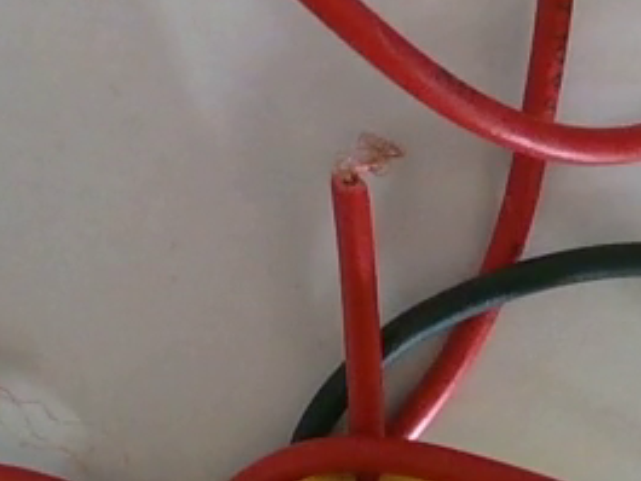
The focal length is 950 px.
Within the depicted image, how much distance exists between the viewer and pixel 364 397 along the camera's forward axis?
0.081 metres

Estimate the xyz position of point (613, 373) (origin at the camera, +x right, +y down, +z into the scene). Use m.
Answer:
(0.026, 0.011, 0.083)

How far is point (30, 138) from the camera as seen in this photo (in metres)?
0.085

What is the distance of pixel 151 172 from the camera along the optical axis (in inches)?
3.33

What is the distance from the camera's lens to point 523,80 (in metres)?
0.081

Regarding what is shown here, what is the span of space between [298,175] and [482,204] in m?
0.016

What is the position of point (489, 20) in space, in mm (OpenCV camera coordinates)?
(15, -19, 80)

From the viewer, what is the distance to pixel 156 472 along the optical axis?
0.088m

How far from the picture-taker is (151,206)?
8.5cm

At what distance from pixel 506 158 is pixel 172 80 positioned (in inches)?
1.18

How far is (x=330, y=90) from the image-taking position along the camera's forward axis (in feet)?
0.269

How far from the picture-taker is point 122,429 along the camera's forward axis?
8.8 centimetres

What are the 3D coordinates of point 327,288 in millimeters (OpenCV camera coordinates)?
(1, 4, 85)

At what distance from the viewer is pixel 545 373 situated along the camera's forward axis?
0.275 feet

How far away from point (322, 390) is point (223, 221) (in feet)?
0.057

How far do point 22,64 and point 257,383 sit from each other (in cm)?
3.5

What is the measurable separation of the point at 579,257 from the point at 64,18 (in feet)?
0.163

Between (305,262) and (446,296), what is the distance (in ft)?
0.041
